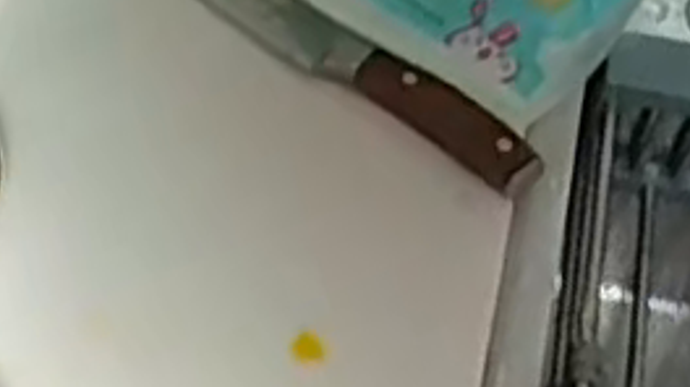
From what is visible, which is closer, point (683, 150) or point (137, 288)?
point (137, 288)

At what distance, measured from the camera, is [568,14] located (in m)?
0.622

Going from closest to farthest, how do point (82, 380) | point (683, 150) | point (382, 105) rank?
point (82, 380) → point (382, 105) → point (683, 150)

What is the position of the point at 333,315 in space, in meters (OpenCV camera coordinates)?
(-0.005, 0.050, 0.604)

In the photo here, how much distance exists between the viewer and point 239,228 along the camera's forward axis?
0.623 meters

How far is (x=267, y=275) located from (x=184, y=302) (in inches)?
1.45

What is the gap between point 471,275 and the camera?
618mm

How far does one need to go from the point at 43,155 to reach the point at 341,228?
13.4 cm

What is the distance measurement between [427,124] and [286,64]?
7.2 cm

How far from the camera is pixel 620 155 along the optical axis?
2.434 ft

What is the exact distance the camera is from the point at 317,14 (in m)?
0.676

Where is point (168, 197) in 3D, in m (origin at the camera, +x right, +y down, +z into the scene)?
(-0.076, 0.002, 0.629)

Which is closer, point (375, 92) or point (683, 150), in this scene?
point (375, 92)

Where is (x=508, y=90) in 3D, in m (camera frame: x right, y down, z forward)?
(0.071, -0.045, 0.642)

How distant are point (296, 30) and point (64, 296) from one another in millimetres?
168

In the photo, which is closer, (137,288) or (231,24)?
(137,288)

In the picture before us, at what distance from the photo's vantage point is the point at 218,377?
0.594 metres

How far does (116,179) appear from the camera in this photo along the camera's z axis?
24.80 inches

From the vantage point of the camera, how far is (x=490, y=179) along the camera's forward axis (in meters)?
0.633

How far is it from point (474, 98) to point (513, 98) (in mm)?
20

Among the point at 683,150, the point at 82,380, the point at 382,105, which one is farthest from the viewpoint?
the point at 683,150

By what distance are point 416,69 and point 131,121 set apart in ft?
0.424

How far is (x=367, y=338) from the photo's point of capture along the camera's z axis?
0.599 metres
